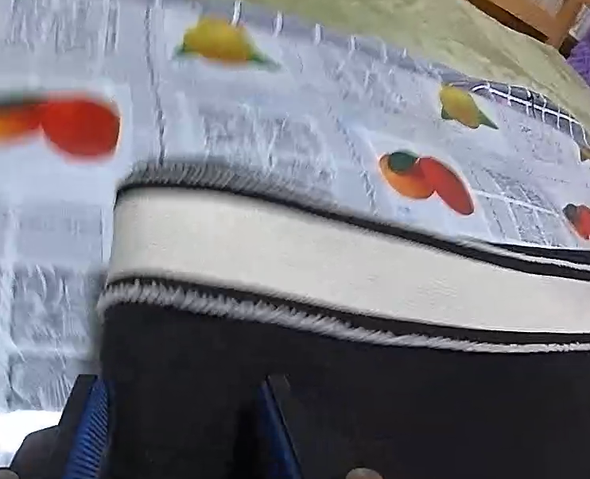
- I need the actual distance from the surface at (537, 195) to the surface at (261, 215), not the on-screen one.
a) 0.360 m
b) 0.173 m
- a
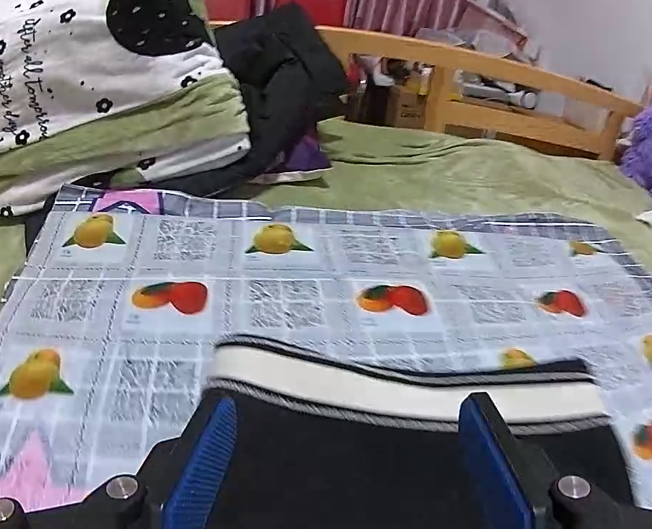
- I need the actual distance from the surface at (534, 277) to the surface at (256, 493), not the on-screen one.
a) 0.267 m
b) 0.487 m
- b
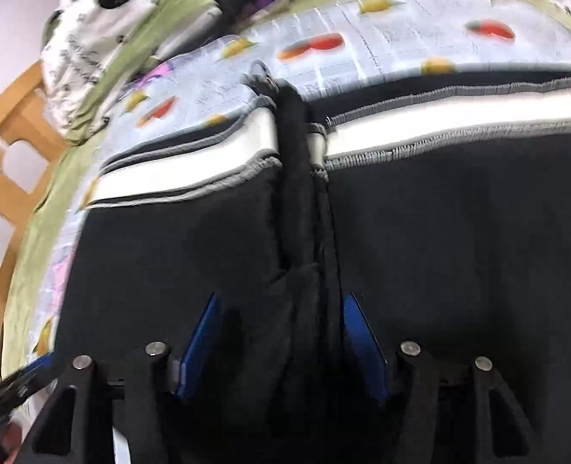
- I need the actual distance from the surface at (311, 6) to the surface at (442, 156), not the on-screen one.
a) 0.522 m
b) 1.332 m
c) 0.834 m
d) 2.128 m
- a
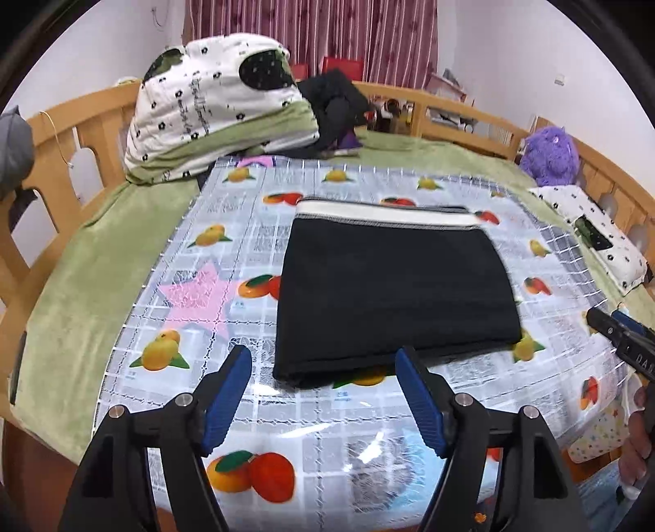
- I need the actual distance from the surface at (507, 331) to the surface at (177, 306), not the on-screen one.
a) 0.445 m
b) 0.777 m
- a
